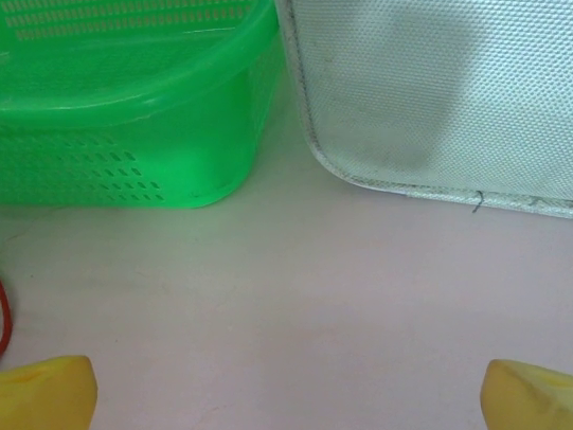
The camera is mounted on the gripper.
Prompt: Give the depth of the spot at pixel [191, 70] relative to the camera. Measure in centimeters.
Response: About 14.2 cm.

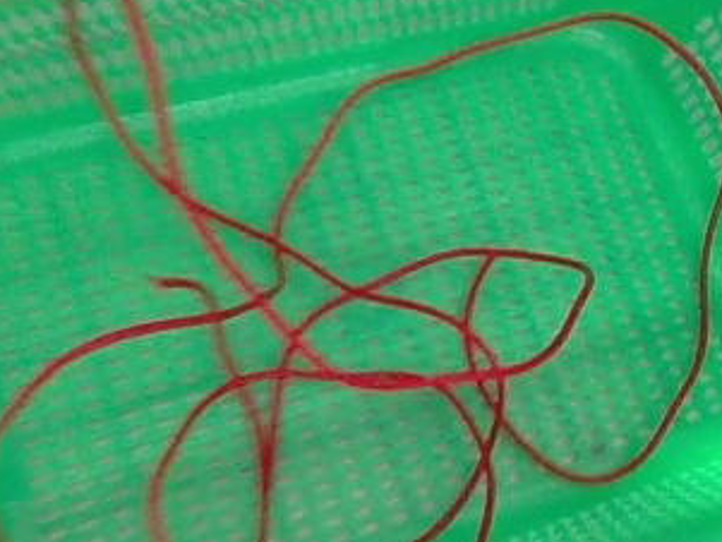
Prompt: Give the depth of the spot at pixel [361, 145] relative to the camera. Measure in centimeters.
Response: About 39.1 cm.

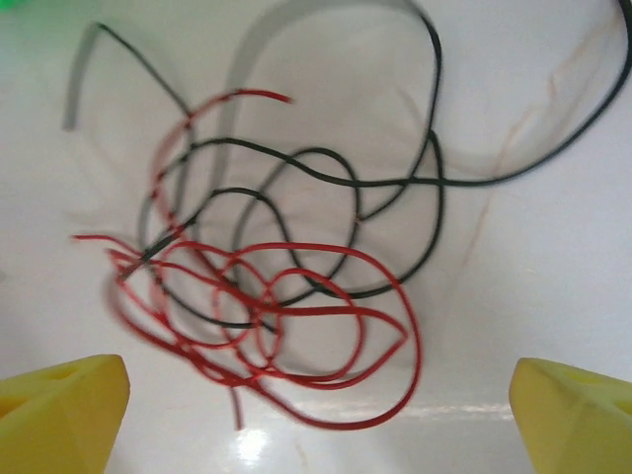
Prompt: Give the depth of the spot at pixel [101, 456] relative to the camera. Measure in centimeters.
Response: About 8.5 cm.

